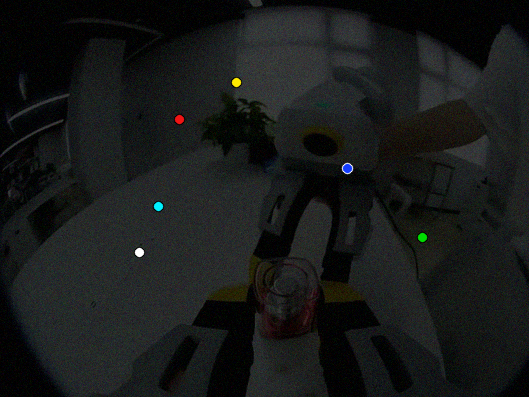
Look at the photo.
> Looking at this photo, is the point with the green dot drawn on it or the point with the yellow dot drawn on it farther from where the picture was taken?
point with the yellow dot drawn on it
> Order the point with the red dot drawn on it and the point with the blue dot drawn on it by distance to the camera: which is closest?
point with the blue dot drawn on it
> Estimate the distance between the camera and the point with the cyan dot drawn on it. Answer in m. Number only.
0.56
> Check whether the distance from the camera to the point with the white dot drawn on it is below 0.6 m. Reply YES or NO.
YES
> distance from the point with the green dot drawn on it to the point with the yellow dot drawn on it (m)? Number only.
2.85
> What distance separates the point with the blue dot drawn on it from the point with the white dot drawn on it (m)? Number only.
0.44
